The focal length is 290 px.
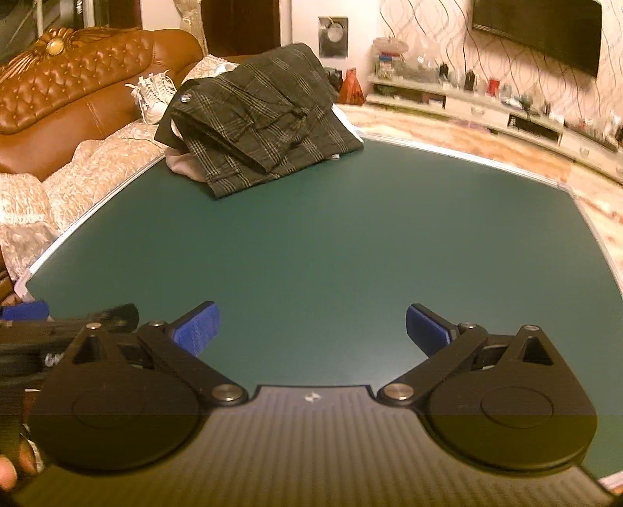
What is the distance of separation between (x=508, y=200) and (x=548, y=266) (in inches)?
6.03

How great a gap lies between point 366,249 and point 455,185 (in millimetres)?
227

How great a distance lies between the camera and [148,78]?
1.019 meters

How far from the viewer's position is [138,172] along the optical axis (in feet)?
1.522

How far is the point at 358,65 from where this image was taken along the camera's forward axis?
1.943 metres

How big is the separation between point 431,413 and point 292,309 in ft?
0.743

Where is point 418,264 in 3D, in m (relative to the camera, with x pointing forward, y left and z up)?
(0.307, -0.114, -0.028)

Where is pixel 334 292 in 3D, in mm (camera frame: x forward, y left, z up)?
(282, -19, -53)

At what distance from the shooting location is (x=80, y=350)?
61 mm

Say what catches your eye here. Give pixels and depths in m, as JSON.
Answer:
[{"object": "dark plaid garment", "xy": [265, 125], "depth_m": 0.418}, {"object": "cluttered low TV cabinet", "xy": [487, 105], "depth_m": 1.532}, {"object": "beige garment", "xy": [183, 164], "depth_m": 0.434}, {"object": "green table", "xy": [351, 234], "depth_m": 0.347}]

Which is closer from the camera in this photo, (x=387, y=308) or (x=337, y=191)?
(x=387, y=308)

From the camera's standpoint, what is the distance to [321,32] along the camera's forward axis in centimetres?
187.4

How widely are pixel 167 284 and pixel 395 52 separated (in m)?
2.091

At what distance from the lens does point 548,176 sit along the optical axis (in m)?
0.527

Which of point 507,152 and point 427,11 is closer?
point 507,152

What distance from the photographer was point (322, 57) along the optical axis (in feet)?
6.561

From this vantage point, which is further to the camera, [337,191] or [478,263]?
[337,191]

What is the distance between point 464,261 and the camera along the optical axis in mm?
307
